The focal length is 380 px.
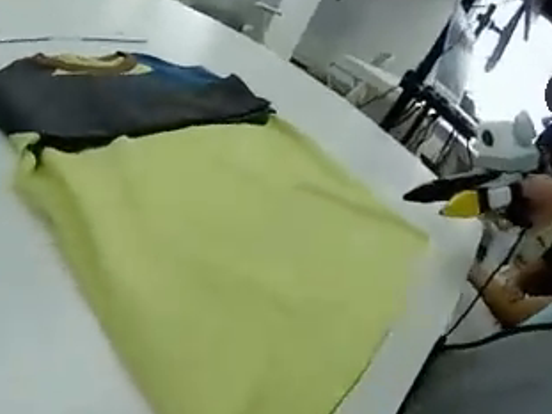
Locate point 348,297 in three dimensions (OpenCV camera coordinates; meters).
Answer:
(0.054, 0.063, 0.263)

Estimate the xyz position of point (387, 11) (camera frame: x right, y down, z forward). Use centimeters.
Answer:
(156.8, -258.9, 431.4)

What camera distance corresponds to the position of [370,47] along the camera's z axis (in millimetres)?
4569

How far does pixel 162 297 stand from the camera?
0.18 meters

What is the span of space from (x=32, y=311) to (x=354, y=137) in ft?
1.79

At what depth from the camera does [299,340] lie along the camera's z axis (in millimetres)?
206

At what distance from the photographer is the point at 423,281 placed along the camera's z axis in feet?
1.14

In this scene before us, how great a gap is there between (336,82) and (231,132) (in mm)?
2878

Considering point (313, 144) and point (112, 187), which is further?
point (313, 144)

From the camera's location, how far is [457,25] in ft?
2.59

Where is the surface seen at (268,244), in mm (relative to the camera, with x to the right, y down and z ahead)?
(-5, 26, 261)

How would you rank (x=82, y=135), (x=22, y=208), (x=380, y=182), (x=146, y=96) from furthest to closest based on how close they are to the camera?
(x=380, y=182), (x=146, y=96), (x=82, y=135), (x=22, y=208)

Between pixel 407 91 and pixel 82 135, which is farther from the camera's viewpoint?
pixel 407 91

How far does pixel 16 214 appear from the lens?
0.571ft

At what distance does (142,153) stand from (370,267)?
205 millimetres

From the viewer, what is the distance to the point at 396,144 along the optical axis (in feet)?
2.46

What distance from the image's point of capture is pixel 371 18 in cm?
444.9

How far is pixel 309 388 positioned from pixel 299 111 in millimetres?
454

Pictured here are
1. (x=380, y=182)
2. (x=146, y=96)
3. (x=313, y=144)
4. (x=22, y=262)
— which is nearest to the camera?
(x=22, y=262)

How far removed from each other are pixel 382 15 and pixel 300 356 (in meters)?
5.14

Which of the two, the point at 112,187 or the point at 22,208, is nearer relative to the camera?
the point at 22,208

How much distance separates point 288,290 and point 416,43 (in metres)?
4.91

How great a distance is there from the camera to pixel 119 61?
404mm
